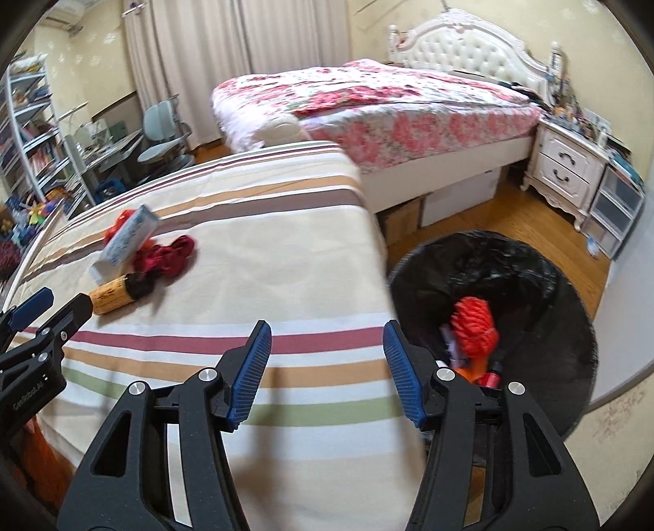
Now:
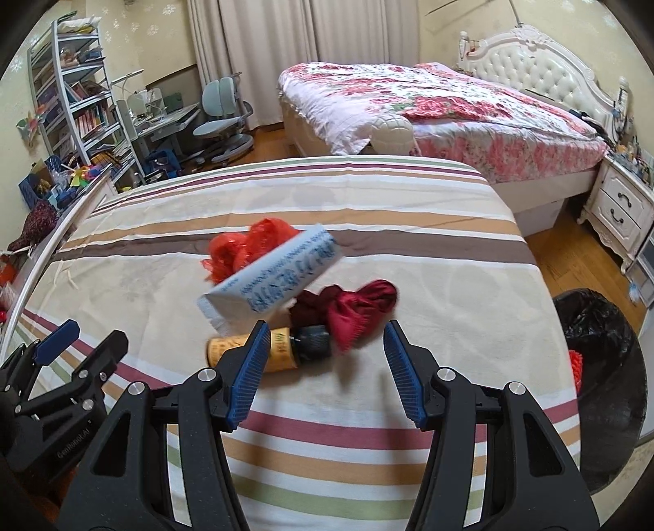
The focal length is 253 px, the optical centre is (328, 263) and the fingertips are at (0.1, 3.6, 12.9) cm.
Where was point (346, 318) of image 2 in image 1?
[151, 261]
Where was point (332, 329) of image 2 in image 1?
[145, 268]
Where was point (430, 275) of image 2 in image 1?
[235, 229]
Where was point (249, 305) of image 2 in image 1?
[109, 263]
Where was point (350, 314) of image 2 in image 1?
[154, 258]
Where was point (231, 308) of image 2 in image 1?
[103, 268]
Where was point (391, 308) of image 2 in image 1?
[186, 253]
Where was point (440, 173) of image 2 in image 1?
[294, 153]
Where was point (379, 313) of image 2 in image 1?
[177, 256]
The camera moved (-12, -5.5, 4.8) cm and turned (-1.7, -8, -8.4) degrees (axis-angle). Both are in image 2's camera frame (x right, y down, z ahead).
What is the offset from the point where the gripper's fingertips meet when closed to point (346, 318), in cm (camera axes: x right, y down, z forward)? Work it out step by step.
Same point in image 1: (151, 261)
Lens distortion: too large to triangulate
Depth by eye ~ 13.0 cm
Right of the camera = (x - centre x) * depth / focal length = (346 - 328) * 13.0 / 253 = 0.9 cm
Down from the camera = (y - centre y) * depth / focal length = (318 - 263) * 13.0 / 253 = 2.8 cm
From the fingertips = (right, down, depth) - fingertips = (0.9, 2.8, 13.0) - (0.1, 3.6, 12.9) = (0.8, -0.8, 0.1) cm
Between the fingers? yes
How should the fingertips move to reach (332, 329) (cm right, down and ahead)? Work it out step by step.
Same point in image 1: (145, 268)
Lens distortion: too large to triangulate
Depth by eye ~ 12.9 cm
Right of the camera = (x - centre x) * depth / focal length = (332 - 328) * 12.9 / 253 = 0.2 cm
Down from the camera = (y - centre y) * depth / focal length = (329 - 263) * 12.9 / 253 = 3.4 cm
From the fingertips = (right, down, depth) - fingertips = (0.2, 3.4, 12.9) - (0.1, 3.6, 12.9) = (0.1, -0.2, 0.0) cm
Between the fingers? yes
